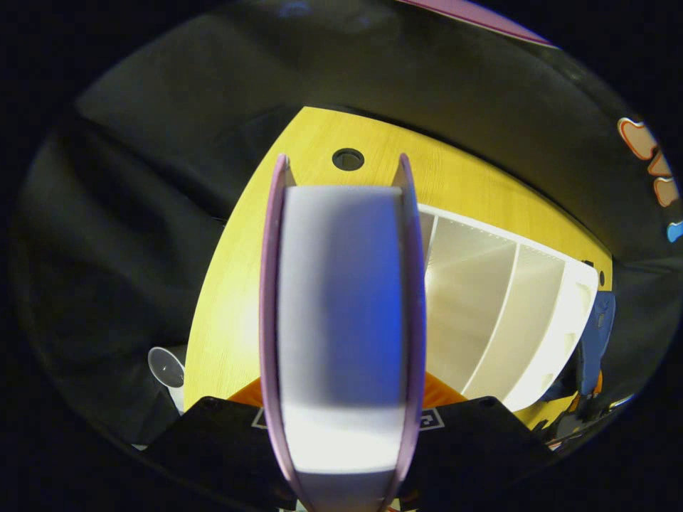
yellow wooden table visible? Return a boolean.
true
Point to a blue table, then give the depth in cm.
I can't tell, because I don't see any blue table.
